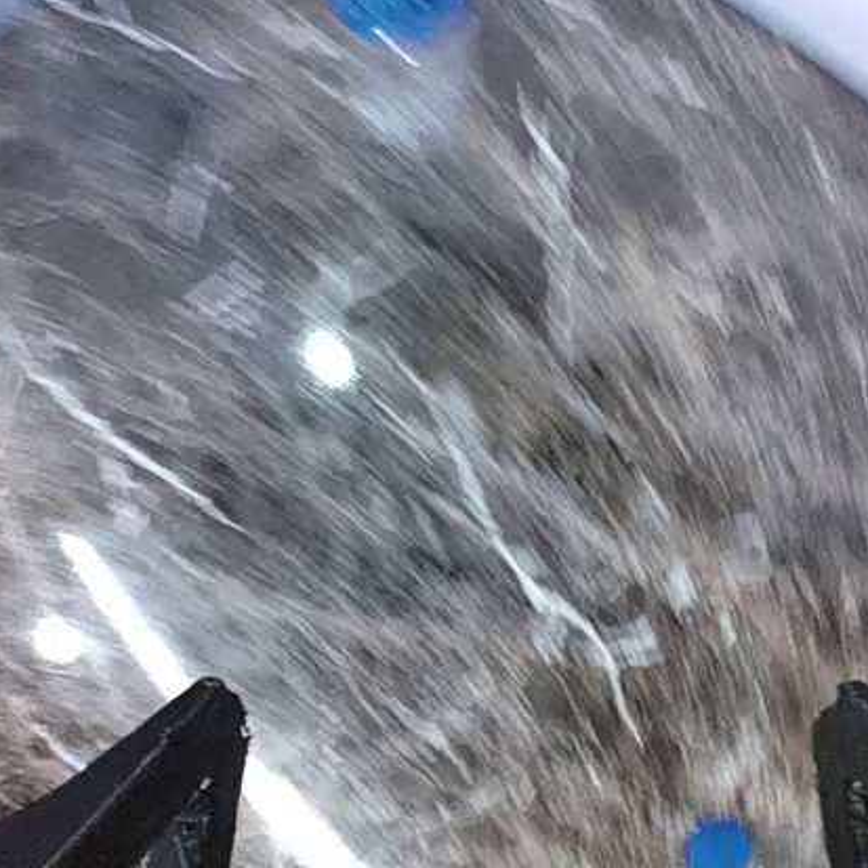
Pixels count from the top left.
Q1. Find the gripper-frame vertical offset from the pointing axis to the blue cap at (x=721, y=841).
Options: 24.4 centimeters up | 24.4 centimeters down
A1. 24.4 centimeters down

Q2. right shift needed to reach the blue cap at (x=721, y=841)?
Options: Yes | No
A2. Yes

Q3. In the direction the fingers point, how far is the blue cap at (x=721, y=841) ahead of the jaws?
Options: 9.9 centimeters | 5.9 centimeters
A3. 9.9 centimeters

